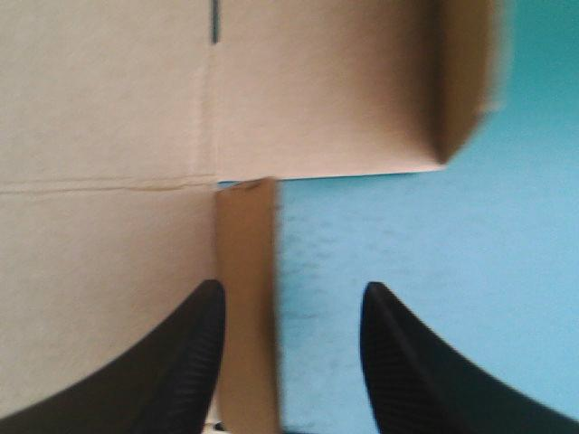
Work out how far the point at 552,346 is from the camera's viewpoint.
231 mm
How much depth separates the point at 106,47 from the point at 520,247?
38 mm
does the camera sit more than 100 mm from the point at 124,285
Yep
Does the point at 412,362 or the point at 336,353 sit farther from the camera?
The point at 336,353
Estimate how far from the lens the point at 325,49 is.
212 mm
